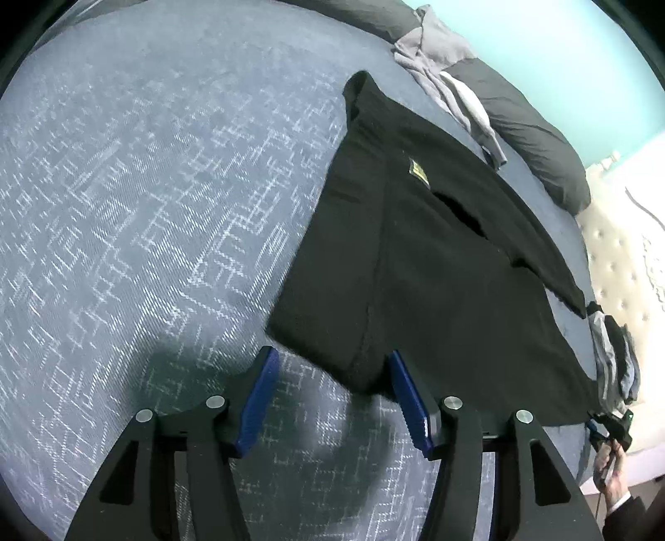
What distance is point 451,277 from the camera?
190 millimetres

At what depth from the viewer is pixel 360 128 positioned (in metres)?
0.196

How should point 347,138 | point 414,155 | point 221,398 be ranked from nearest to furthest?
point 221,398 < point 347,138 < point 414,155

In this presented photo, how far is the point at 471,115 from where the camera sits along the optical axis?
1.484 ft

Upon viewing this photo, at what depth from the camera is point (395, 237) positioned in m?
0.175

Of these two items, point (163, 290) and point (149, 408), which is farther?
point (163, 290)

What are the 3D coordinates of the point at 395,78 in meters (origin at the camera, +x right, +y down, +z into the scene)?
(0.128, -0.422, 0.390)

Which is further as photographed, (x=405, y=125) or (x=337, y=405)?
(x=405, y=125)

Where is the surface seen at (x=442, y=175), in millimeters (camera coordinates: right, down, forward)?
(118, -116, 240)

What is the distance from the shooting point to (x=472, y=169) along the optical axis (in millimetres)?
292

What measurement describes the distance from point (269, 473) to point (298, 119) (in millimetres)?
250

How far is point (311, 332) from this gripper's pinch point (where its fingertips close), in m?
0.015

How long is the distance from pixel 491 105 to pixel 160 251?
1.036 metres

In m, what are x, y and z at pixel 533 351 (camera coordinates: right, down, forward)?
(0.239, 0.082, 0.228)

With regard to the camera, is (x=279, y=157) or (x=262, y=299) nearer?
(x=262, y=299)

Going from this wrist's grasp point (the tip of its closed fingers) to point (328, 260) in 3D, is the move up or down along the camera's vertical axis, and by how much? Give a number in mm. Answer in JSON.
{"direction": "up", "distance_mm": 48}

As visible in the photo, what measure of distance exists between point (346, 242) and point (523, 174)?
887 millimetres

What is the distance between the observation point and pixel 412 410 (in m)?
0.080

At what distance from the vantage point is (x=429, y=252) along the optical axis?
0.186 metres

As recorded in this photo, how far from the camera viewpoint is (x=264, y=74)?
20.0 centimetres

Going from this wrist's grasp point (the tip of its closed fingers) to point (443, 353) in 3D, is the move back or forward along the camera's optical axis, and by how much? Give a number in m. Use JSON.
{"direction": "forward", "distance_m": 0.034}

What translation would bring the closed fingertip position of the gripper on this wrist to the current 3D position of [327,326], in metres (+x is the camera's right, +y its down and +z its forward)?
(-0.003, -0.013, 0.001)

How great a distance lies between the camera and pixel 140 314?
3.58 inches

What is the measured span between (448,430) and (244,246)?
125mm

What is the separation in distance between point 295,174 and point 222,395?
0.477 ft

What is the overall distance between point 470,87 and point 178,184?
95.3 cm

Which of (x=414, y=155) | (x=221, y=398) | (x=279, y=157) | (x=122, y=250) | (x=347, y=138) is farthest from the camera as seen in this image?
(x=414, y=155)
